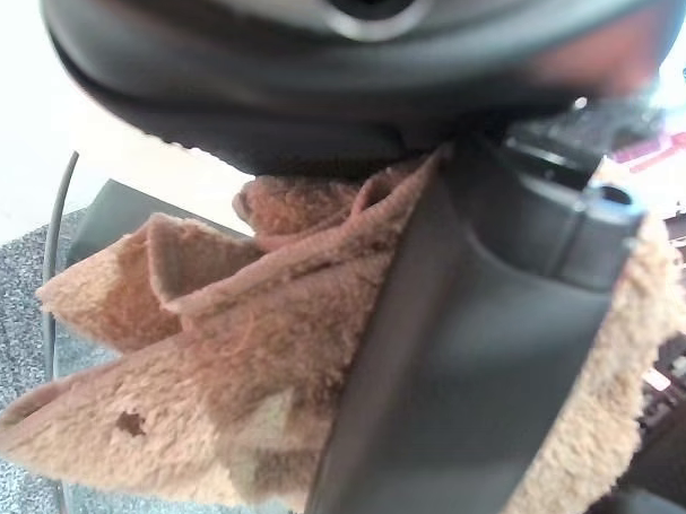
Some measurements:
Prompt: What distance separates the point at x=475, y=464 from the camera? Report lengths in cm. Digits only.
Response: 7.7

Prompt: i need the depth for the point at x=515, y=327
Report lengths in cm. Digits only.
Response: 6.9

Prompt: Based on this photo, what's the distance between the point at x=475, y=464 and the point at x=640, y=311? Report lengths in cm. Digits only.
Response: 5.2

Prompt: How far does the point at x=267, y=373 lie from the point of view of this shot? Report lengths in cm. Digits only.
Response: 8.5

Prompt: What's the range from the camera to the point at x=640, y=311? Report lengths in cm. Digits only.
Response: 7.5

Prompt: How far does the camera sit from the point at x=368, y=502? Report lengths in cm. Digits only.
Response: 8.1

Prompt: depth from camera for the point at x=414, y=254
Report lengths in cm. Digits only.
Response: 7.2

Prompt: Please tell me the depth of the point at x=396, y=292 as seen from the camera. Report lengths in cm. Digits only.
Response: 7.6

